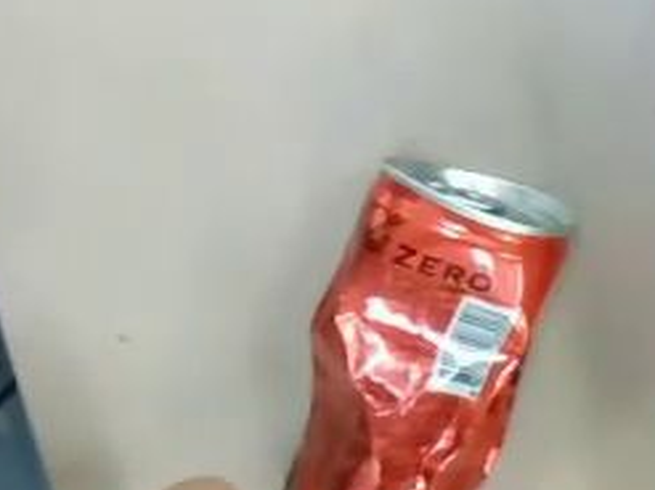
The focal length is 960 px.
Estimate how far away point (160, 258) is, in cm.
28.7
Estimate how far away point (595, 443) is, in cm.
27.3
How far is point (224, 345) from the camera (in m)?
0.29
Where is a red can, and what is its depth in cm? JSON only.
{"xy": [428, 313], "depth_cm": 22.2}
